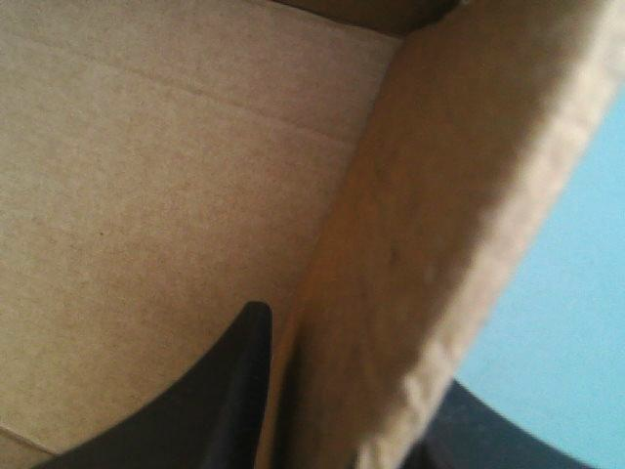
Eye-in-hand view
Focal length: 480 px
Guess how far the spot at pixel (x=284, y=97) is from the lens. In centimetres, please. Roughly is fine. 15 centimetres
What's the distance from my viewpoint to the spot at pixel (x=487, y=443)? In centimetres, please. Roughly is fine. 7 centimetres
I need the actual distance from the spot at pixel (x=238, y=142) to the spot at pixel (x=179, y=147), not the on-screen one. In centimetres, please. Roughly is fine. 2 centimetres
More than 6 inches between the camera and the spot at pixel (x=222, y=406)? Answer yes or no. No
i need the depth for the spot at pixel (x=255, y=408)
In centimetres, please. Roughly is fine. 10 centimetres
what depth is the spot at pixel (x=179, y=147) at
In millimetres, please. 158 millimetres
